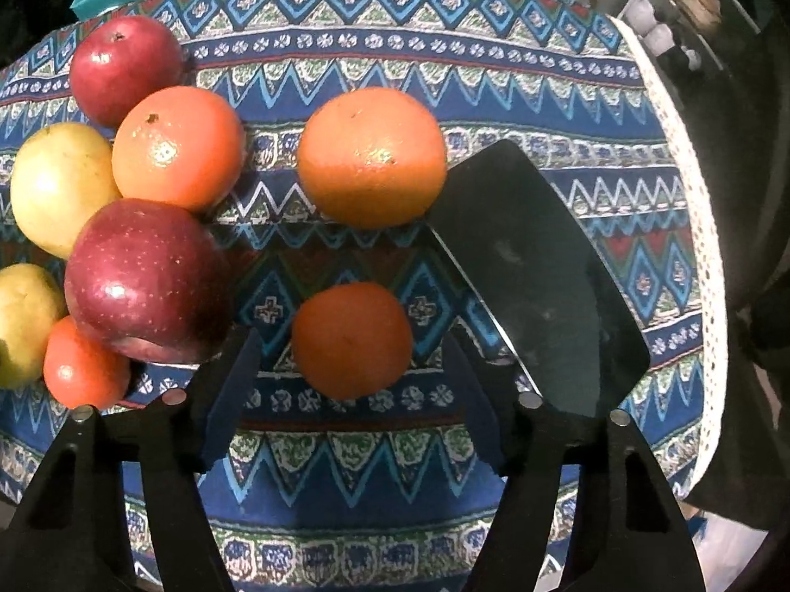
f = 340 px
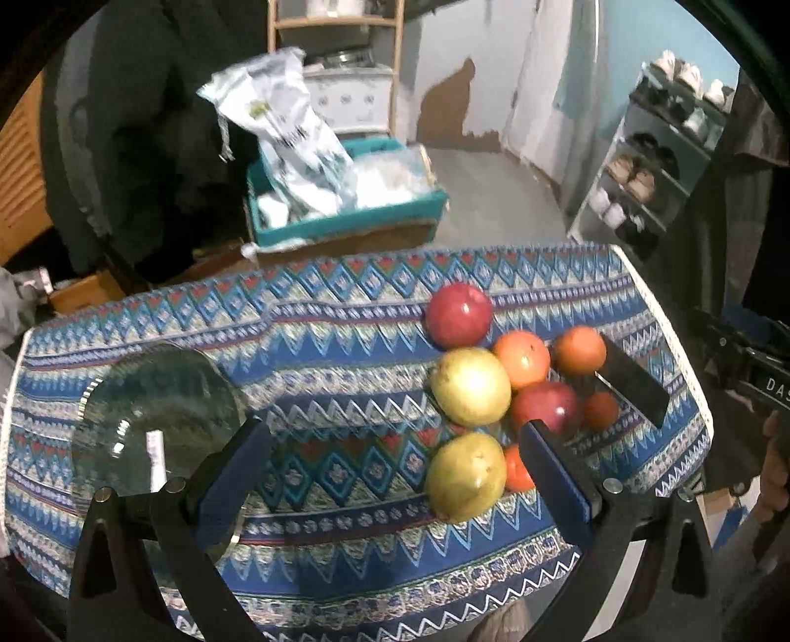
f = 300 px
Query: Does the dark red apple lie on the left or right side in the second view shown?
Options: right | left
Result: right
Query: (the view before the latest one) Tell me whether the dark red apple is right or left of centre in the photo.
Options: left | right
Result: left
